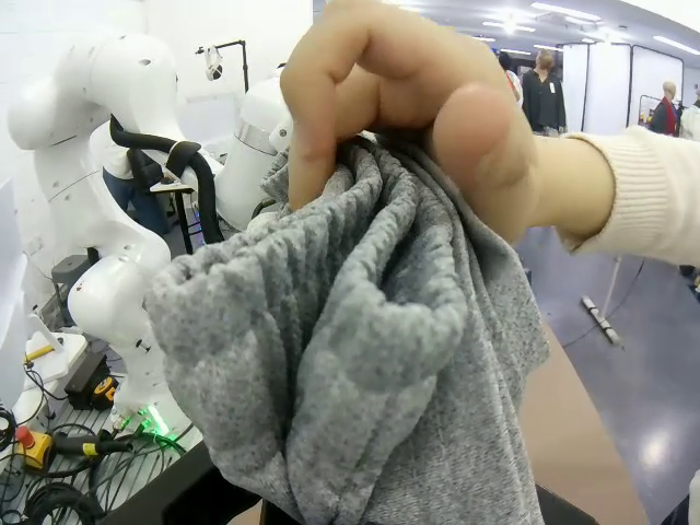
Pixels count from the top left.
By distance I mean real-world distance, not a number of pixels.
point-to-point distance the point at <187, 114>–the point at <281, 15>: 5.8 feet.
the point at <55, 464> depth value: 2.0 feet.
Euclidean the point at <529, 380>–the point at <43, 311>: 10.0 feet.
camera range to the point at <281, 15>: 10.6 feet.
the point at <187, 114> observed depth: 7.5 feet.
